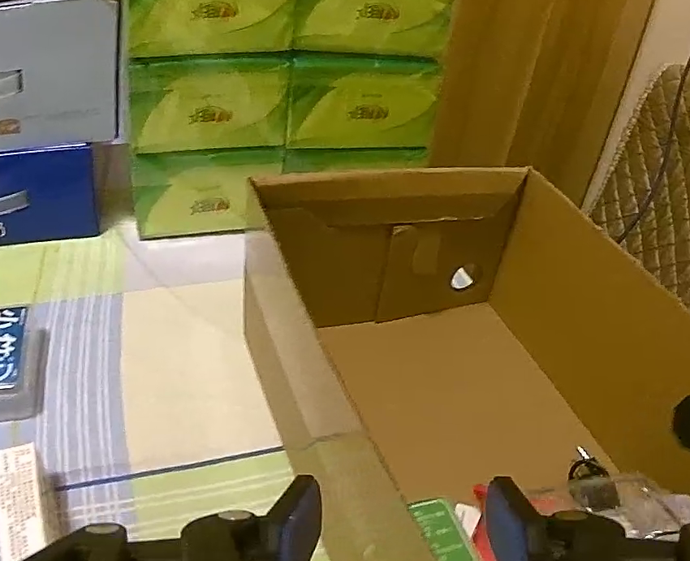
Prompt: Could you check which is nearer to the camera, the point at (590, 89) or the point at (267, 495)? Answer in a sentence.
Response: Of the point at (590, 89) and the point at (267, 495), the lower depth value goes to the point at (267, 495).

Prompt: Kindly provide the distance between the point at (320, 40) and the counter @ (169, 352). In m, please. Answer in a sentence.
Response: The point at (320, 40) and the counter @ (169, 352) are 0.264 m apart.

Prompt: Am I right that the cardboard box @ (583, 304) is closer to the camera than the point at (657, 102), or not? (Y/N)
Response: Y

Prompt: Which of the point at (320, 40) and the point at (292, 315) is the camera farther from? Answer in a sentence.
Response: As for the point at (320, 40) and the point at (292, 315), the farther away is the point at (320, 40).

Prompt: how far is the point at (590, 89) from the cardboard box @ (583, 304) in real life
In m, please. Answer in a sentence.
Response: In the real scene, the cardboard box @ (583, 304) and the point at (590, 89) are separated by 0.608 m, point to point.

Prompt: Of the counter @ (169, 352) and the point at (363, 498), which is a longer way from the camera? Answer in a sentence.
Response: Between the counter @ (169, 352) and the point at (363, 498), the object deeper in the scene is the counter @ (169, 352).

